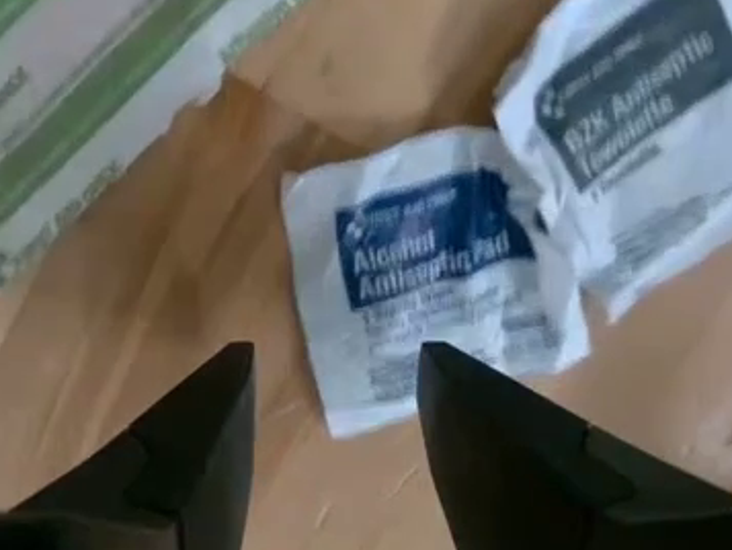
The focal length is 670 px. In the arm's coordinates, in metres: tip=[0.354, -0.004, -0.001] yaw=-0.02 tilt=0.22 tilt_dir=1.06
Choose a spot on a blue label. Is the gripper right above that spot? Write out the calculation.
Blue label: at (429, 273)
Where the gripper would land: (335, 354)
Gap right in the image ~ 0.016 m
Gap up in the image ~ 0.014 m
Image right, in the arm's axes = (cos(yaw), sin(yaw)) = (cos(-0.02), sin(-0.02)) = (1.000, -0.020)
Image up, in the arm's axes = (-sin(yaw), cos(yaw)) = (0.020, 1.000)
Move = gap right * image right + gap up * image up = 0.016 * (1.000, -0.020) + 0.014 * (0.020, 1.000) = (0.016, 0.014) m
New position = tip + move = (0.354, -0.004) + (0.016, 0.014) = (0.370, 0.010) m
Distance to move = sqrt(0.016**2 + 0.014**2) = 0.021 m
Lined up (within 0.02 m)? 0.021 >= 0.02, so no
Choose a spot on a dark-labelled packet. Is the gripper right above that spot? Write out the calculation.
Dark-labelled packet: at (661, 89)
Where the gripper would land: (335, 354)
Gap right in the image ~ 0.055 m
Gap up in the image ~ 0.046 m
Image right, in the arm's axes = (cos(yaw), sin(yaw)) = (cos(-0.02), sin(-0.02)) = (1.000, -0.020)
Image up, in the arm's axes = (-sin(yaw), cos(yaw)) = (0.020, 1.000)
Move = gap right * image right + gap up * image up = 0.055 * (1.000, -0.020) + 0.046 * (0.020, 1.000) = (0.056, 0.045) m
New position = tip + move = (0.354, -0.004) + (0.056, 0.045) = (0.410, 0.041) m
Distance to move = sqrt(0.056**2 + 0.045**2) = 0.072 m
Lined up (within 0.02 m)? 0.072 >= 0.02, so no
